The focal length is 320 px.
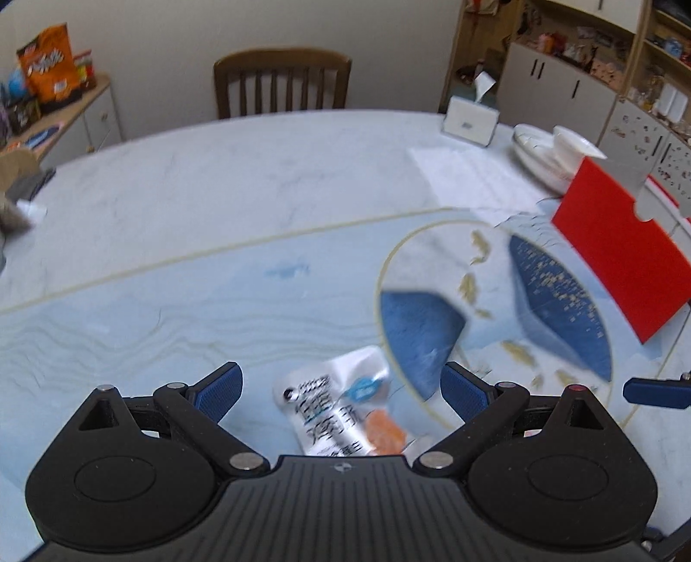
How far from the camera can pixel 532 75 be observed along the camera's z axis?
1.681 metres

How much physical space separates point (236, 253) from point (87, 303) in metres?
0.147

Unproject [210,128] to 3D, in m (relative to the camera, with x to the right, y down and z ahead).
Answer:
(-0.205, -0.250, 0.432)

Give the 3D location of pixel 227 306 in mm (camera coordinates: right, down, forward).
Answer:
(-86, 14, 233)

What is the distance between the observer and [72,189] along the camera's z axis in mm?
320

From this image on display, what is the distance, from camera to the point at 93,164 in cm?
36.3

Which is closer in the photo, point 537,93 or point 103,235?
point 103,235

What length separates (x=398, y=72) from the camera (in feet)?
3.474

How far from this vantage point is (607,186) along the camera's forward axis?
26.3cm

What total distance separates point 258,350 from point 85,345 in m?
0.146

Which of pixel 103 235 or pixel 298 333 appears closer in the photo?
pixel 298 333

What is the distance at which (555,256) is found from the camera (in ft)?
1.040

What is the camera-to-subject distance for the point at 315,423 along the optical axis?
0.564 feet

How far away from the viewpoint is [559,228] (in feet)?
1.148

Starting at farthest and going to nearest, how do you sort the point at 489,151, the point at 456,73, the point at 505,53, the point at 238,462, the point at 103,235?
the point at 456,73, the point at 505,53, the point at 489,151, the point at 103,235, the point at 238,462

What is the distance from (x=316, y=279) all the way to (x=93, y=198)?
317 mm

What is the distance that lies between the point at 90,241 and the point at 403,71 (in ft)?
4.078
